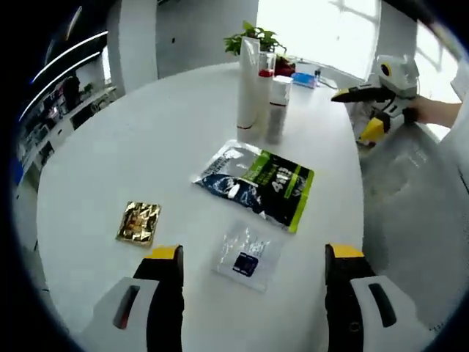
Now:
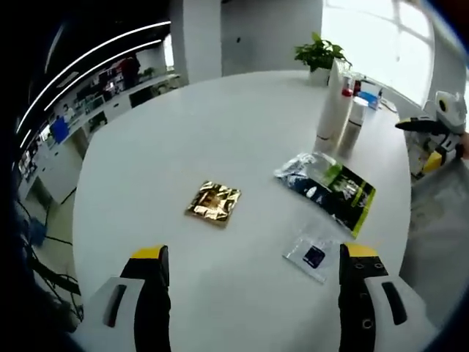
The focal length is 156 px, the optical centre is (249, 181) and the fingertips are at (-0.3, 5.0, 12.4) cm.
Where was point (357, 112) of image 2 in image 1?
[279, 91]
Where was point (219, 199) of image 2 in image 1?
[141, 218]
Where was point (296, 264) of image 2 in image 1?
[228, 276]
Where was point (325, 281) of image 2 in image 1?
[265, 290]
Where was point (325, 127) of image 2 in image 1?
[243, 115]
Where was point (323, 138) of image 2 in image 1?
[244, 127]
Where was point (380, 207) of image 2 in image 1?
[322, 191]
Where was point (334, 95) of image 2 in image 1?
[248, 77]
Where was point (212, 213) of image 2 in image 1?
[137, 234]
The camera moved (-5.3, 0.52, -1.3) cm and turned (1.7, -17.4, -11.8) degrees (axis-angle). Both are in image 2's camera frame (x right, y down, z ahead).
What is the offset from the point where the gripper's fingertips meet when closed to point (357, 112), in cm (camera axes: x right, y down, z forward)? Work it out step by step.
Match in image 1: (279, 91)
Lens distortion: too large to triangulate
Depth by eye ≈ 20.3 cm
Right of the camera ≈ 18.9 cm
Down from the camera ≈ -11.9 cm
Offset = (right, down, depth) - fingertips = (18.9, -11.9, 20.3) - (-0.3, 5.0, 12.4) = (19.2, -16.9, 7.9) cm
If I closed now, would that point be between the fingertips? no
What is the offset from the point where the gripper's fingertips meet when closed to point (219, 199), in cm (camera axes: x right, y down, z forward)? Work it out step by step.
Match in image 1: (141, 218)
Lens distortion: too large to triangulate
Depth by eye ≈ 21.5 cm
Right of the camera ≈ -4.3 cm
Down from the camera ≈ 2.5 cm
Offset = (right, down, depth) - fingertips = (-4.3, 2.5, 21.5) - (-0.3, 5.0, 12.4) = (-4.0, -2.5, 9.1) cm
If I closed now, would that point be between the fingertips? no
